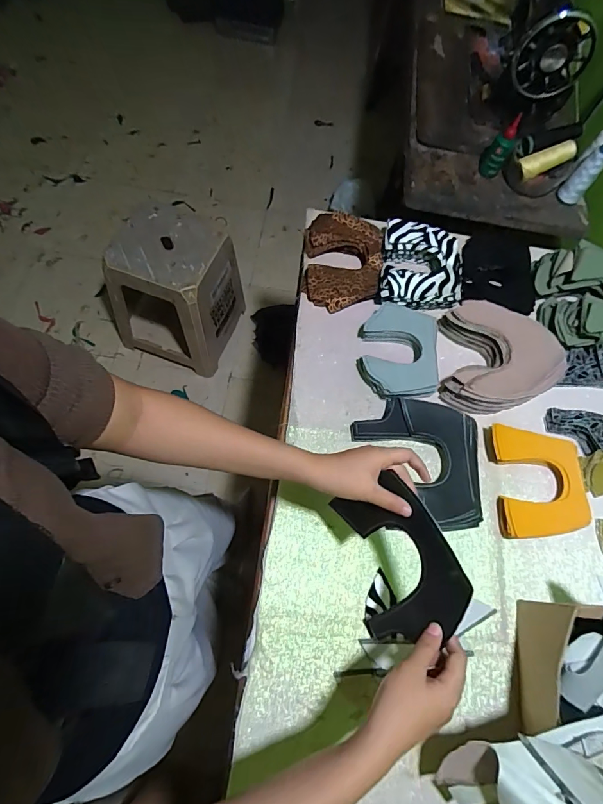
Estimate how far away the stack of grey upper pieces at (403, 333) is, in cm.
66.5
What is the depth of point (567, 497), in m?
0.594
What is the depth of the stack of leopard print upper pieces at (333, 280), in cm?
72.7
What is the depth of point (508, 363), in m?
0.635
